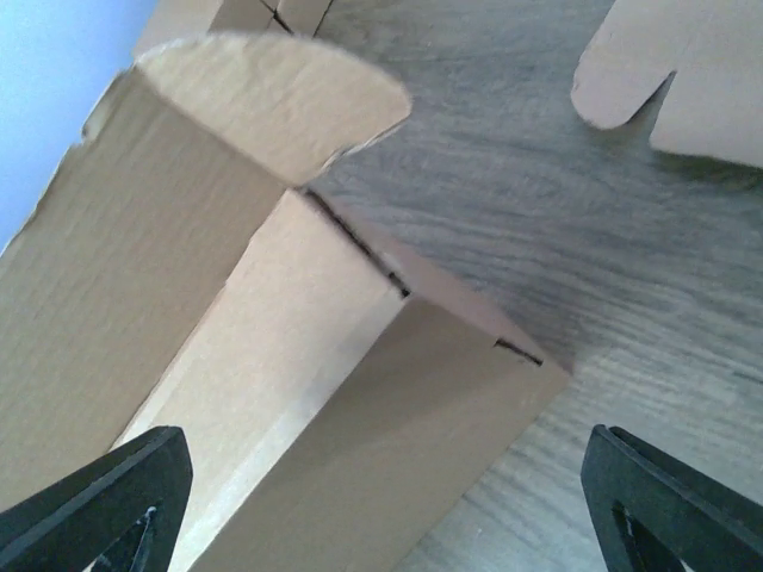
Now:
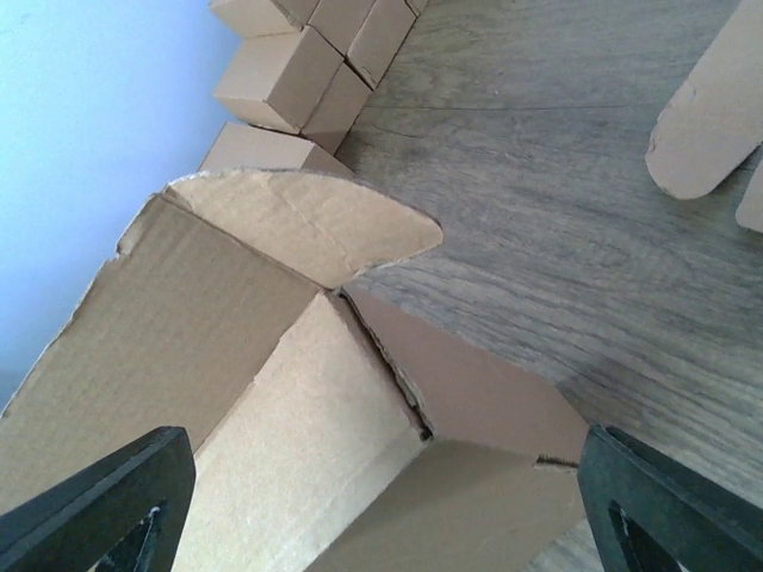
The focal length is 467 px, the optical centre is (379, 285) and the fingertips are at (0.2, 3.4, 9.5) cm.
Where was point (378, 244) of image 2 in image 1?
[348, 124]
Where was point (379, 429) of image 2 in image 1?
[359, 298]
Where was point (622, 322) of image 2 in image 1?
[558, 245]
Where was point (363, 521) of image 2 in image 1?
[349, 385]
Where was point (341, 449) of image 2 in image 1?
[323, 323]
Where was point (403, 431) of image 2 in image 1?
[382, 296]
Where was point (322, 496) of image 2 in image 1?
[308, 368]
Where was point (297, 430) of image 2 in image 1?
[276, 317]
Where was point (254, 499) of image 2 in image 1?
[237, 390]
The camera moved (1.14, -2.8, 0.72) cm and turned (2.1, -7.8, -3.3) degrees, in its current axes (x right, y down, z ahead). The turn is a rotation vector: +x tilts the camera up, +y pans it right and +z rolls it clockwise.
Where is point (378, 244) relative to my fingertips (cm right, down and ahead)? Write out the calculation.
In image 1: (348, 124)
Lens distortion: small
With the camera's turn undone = (348, 124) rotated by (-2.1, 7.8, 3.3) degrees = (420, 143)
Disparity in y = 143 - 244 = -101 px
Pixels from centre = 143 - 285 = -142 px
Depth = (focal length * move down - pixels from centre * move ahead) / disparity = (467 * (-2.8) - (-142) * 0.72) / (-101) = (-1307.6 - (-102.24)) / (-101) = -1205.36 / (-101) = 11.9 cm
Right of the camera = (x - centre x) * depth / focal length = (378 - 379) * 11.9 / 467 = 0.0 cm
Down from the camera = (y - centre y) * depth / focal length = (244 - 285) * 11.9 / 467 = -1.0 cm
Offset = (right, down, depth) - fingertips = (0.0, -1.0, 11.9) - (0.2, 3.4, 9.5) = (-0.2, -4.4, 2.4) cm
Is that point where the fingertips would close? no
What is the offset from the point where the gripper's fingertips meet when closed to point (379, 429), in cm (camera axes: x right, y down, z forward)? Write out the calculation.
In image 1: (359, 298)
Lens distortion: small
With the camera's turn undone = (359, 298) rotated by (-2.1, 7.8, 3.3) degrees = (421, 316)
Disparity in y = 316 - 429 = -113 px
Pixels from centre = 316 - 285 = 31 px
Depth = (focal length * move down - pixels from centre * move ahead) / disparity = (467 * (-2.8) - 31 * 0.72) / (-113) = (-1307.6 - 22.32) / (-113) = -1329.92 / (-113) = 11.8 cm
Right of the camera = (x - centre x) * depth / focal length = (379 - 379) * 11.8 / 467 = 0.0 cm
Down from the camera = (y - centre y) * depth / focal length = (429 - 285) * 11.8 / 467 = 3.6 cm
Offset = (right, down, depth) - fingertips = (0.0, 3.6, 11.8) - (0.2, 3.4, 9.5) = (-0.2, 0.2, 2.3) cm
Is that point where the fingertips would close? no
